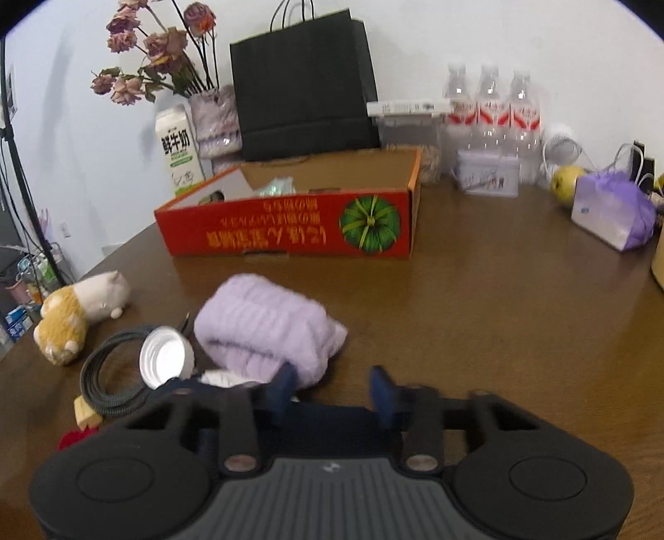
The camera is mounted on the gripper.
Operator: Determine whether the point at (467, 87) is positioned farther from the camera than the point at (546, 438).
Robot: Yes
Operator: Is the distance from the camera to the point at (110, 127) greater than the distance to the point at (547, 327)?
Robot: Yes
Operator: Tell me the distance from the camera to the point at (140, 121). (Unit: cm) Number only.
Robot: 67.4
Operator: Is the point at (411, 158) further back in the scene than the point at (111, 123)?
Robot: No
